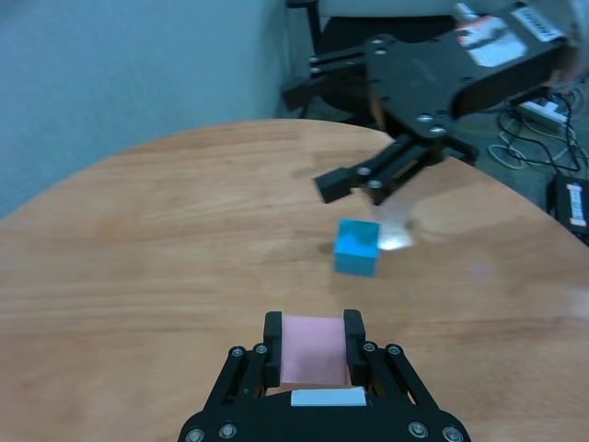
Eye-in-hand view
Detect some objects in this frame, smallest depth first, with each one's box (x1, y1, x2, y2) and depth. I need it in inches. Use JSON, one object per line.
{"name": "blue cube", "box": [334, 218, 380, 277], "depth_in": 10.1}
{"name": "black chair", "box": [287, 0, 456, 125], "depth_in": 42.9}
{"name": "black power adapter", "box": [548, 173, 589, 243], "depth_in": 43.2}
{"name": "white power strip", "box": [518, 101, 567, 133], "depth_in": 51.9}

